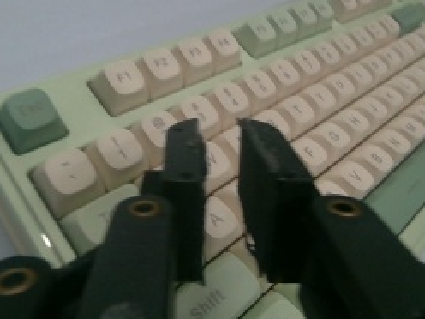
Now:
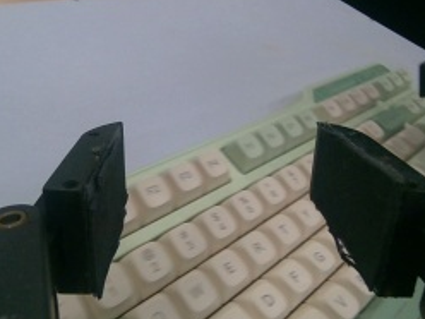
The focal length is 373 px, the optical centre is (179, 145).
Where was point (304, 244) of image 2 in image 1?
[320, 124]
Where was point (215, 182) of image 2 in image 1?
[225, 63]
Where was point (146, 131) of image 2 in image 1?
[148, 24]
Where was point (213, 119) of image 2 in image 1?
[218, 16]
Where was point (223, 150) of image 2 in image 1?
[233, 33]
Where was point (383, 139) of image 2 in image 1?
[398, 35]
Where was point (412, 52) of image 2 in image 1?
out of view
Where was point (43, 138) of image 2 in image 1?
[38, 26]
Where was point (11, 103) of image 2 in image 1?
out of view
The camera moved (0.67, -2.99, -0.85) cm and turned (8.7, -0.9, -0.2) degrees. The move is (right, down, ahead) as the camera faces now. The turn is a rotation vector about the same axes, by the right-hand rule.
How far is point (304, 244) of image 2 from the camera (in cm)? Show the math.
Same point in image 1: (320, 124)
Lens distortion: small
Without the rotation = (320, 124) rotated by (-8.7, 0.9, 0.2) degrees = (327, 181)
Disparity in y = 181 - 244 = -63 px
Pixels from centre = 181 - 145 = 36 px
Depth = (focal length * move down - pixels from centre * move ahead) / disparity = (373 * (-2.99) - 36 * (-0.85)) / (-63) = (-1115.27 - (-30.6)) / (-63) = -1084.67 / (-63) = 17.2 cm
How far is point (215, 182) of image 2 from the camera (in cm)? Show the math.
Same point in image 1: (225, 63)
Lens distortion: small
Without the rotation = (225, 63) rotated by (-8.7, 0.9, 0.2) degrees = (230, 121)
Disparity in y = 121 - 182 = -61 px
Pixels from centre = 121 - 145 = -24 px
Depth = (focal length * move down - pixels from centre * move ahead) / disparity = (373 * (-2.99) - (-24) * (-0.85)) / (-61) = (-1115.27 - 20.4) / (-61) = -1135.67 / (-61) = 18.6 cm
